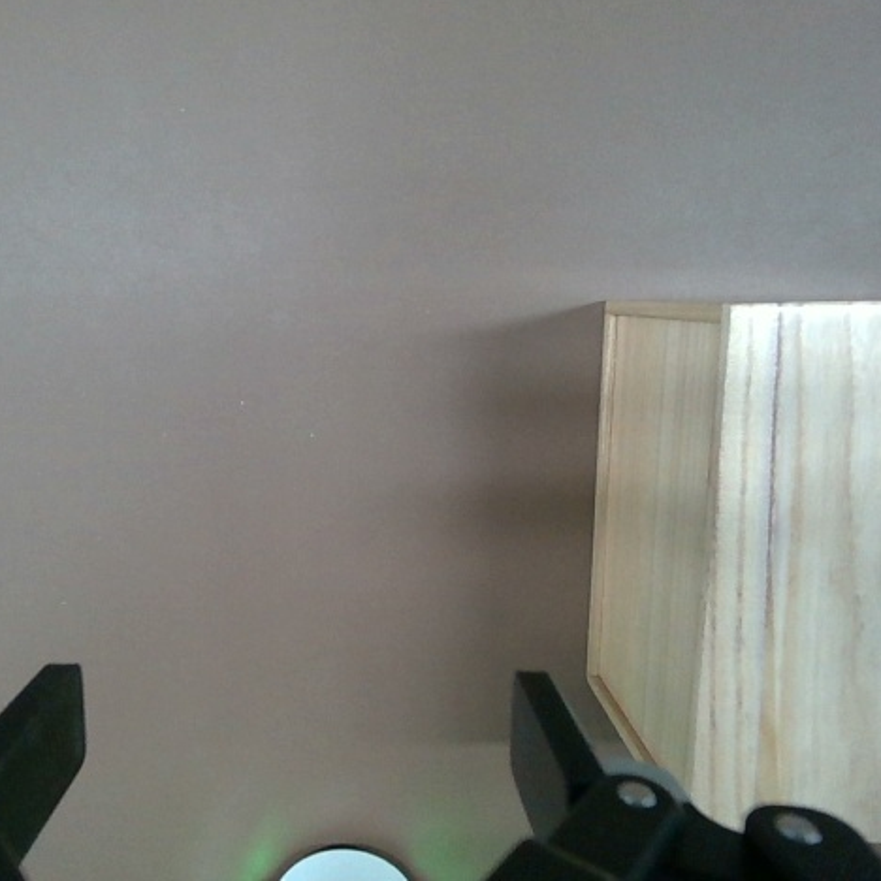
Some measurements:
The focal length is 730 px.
> How much lateral travel brings the tool tip in line with the wooden box at x=767, y=599? Answer in millimetres. Use signs: + is right.
265
> If we only count the gripper's forward direction, how far is the wooden box at x=767, y=599 from the fingertips? Answer in millimetres.
269
